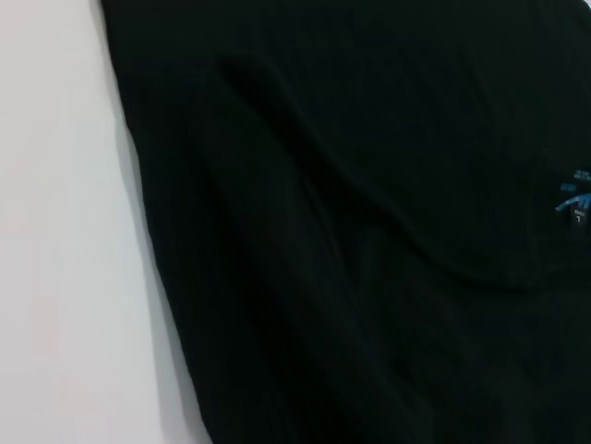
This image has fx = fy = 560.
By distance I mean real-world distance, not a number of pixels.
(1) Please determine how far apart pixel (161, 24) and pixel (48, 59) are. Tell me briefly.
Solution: Pixel (161, 24) and pixel (48, 59) sit about 2.3 inches from each other.
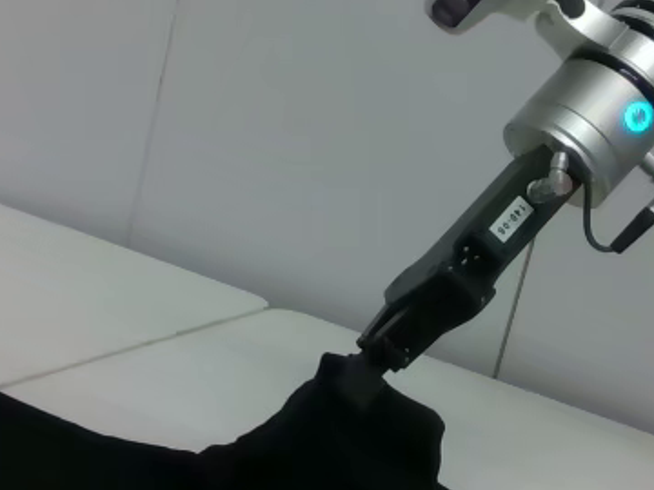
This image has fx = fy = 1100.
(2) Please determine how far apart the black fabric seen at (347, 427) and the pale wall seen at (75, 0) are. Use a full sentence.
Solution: The black fabric seen at (347, 427) and the pale wall seen at (75, 0) sit about 24.3 inches from each other.
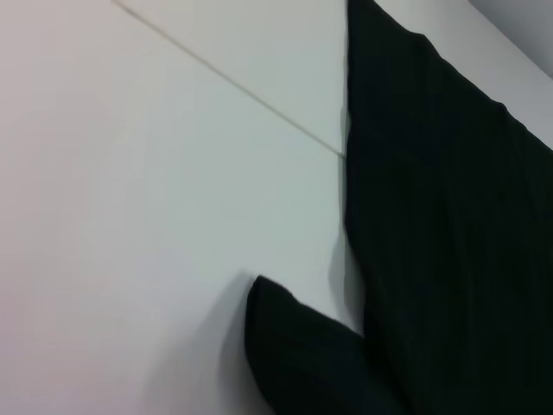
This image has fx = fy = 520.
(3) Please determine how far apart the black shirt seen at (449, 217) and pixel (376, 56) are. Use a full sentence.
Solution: The black shirt seen at (449, 217) and pixel (376, 56) sit about 6.8 inches from each other.
